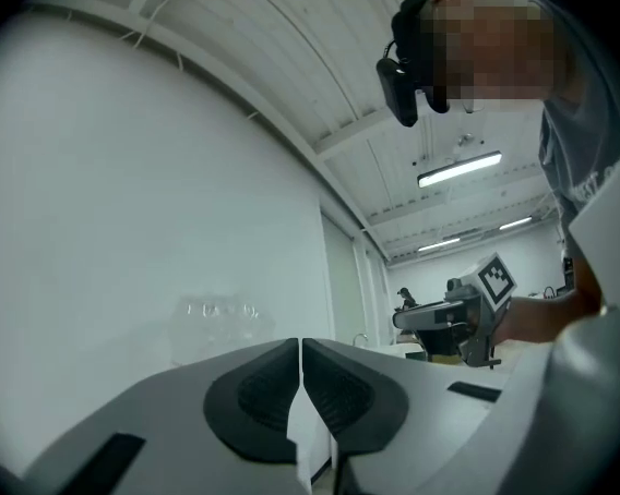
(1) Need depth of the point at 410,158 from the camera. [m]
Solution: 1.84 m
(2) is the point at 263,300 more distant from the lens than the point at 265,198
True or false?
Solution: false
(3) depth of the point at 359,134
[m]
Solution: 1.35 m
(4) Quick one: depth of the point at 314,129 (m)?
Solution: 1.47 m
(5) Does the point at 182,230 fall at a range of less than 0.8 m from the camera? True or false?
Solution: true
